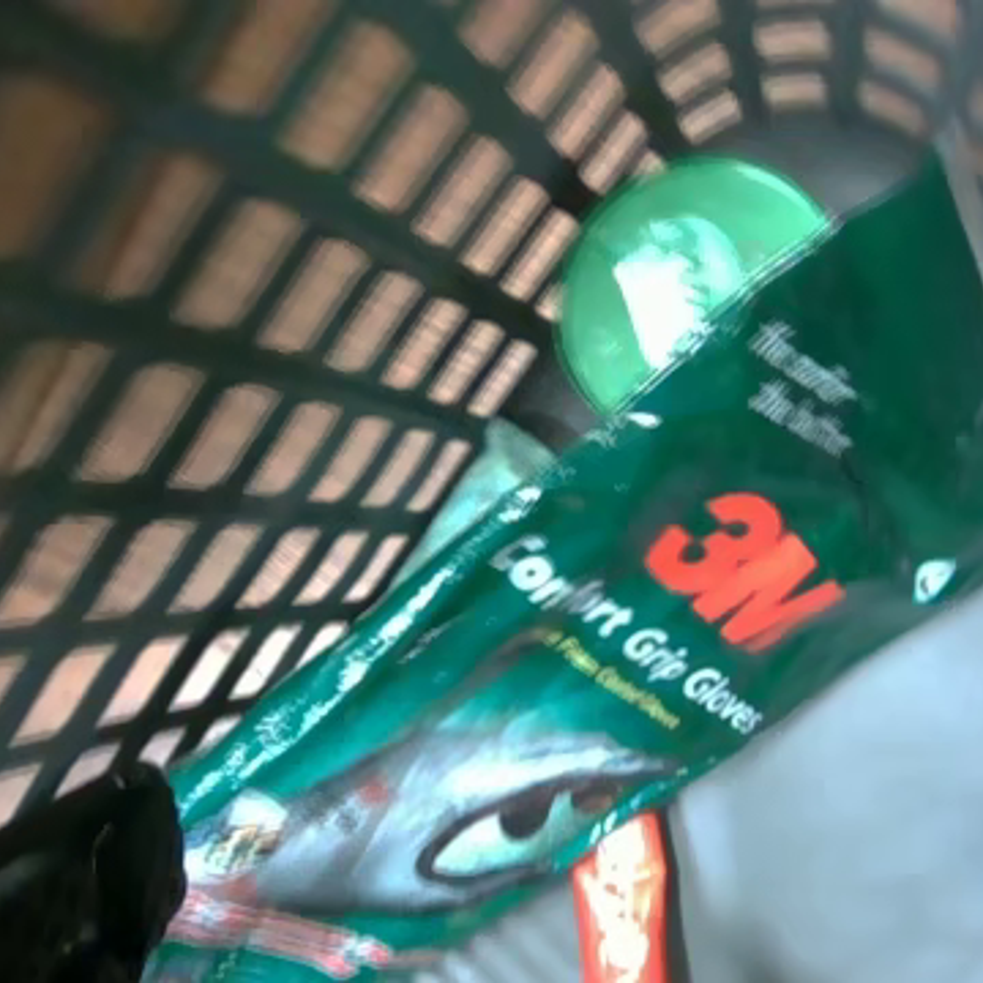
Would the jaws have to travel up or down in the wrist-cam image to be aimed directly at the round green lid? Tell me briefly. Go up.
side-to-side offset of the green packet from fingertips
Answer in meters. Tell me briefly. Estimate: 0.045 meters to the right.
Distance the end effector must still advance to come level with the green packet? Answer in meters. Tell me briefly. 0.101 meters forward.
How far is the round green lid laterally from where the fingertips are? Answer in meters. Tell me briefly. Roughly 0.018 meters to the right.
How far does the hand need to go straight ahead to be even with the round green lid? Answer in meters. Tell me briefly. 0.129 meters along the approach axis.
